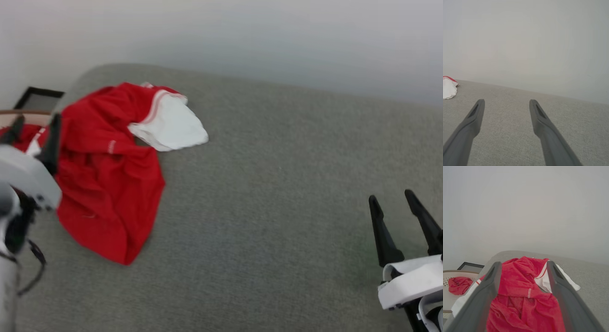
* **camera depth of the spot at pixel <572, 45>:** 0.466 metres
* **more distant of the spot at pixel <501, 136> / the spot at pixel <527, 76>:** the spot at pixel <527, 76>
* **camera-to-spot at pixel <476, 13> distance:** 0.500 metres
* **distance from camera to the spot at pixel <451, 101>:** 0.320 metres
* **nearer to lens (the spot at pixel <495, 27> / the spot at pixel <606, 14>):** the spot at pixel <606, 14>
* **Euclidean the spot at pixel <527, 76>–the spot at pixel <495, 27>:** 0.273 metres
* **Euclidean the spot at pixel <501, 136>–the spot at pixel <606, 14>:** 0.478 metres
